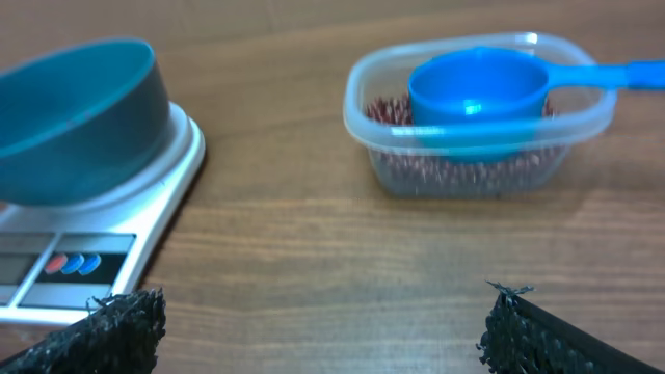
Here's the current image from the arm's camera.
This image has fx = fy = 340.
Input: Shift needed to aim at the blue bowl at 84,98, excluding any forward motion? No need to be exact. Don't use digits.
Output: left by nine inches, up by one inch
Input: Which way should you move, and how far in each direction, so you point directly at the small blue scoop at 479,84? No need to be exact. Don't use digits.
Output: right by four inches, up by one inch
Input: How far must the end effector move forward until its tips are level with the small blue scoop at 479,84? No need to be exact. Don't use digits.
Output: eight inches
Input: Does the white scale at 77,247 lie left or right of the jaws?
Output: left
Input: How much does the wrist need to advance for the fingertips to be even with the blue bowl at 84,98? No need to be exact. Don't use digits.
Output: ten inches
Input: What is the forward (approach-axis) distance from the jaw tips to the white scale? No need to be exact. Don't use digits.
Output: five inches
